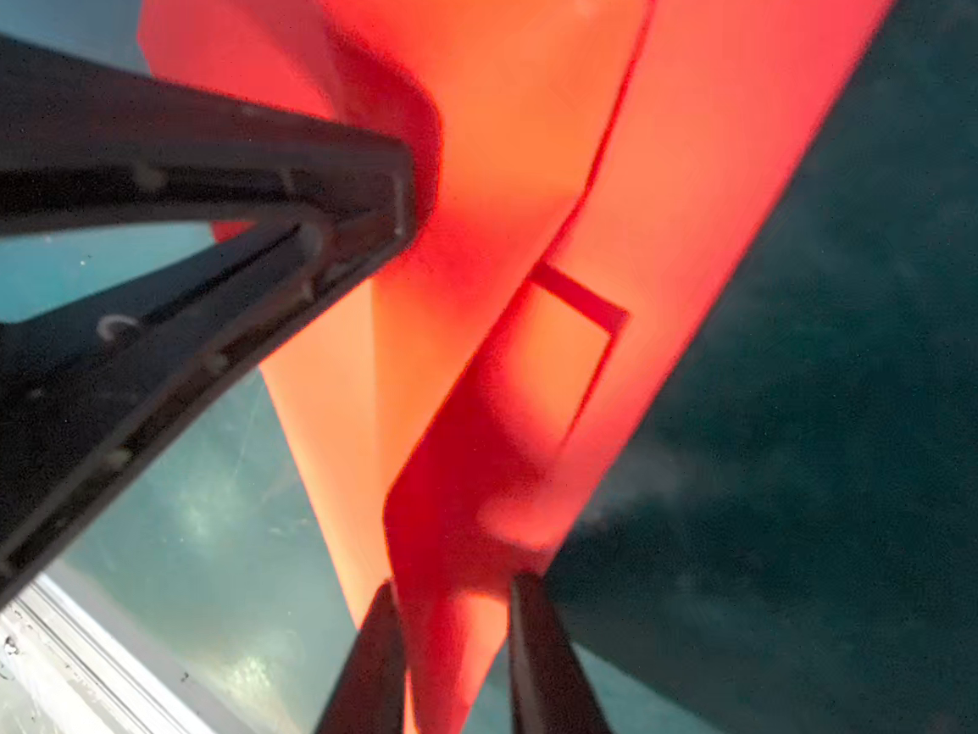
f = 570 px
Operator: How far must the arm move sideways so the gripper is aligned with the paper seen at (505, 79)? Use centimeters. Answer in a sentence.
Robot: It comes to 0.9 centimeters right.
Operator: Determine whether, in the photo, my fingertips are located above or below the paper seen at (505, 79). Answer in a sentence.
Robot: The fingertips appear below the paper seen at (505, 79) in the photo.
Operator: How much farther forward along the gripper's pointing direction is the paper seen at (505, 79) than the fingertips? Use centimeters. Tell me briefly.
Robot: Roughly 1.0 centimeters ahead of the tips.
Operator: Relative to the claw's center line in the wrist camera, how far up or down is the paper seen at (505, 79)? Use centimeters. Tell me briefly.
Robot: Looks like 7.8 centimeters up.
